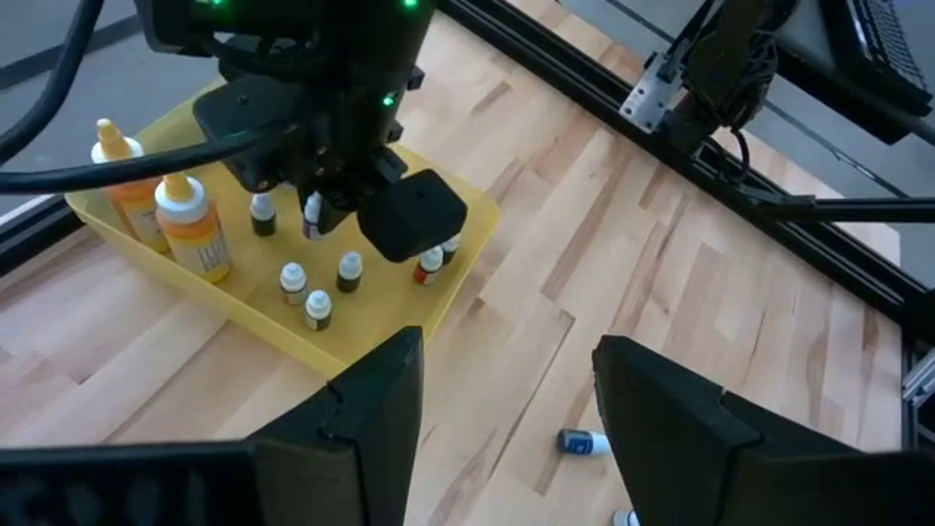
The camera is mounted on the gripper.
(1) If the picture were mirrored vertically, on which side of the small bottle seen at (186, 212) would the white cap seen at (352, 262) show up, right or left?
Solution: right
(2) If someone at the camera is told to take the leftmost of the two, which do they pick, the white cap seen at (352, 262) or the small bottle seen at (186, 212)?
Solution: the small bottle
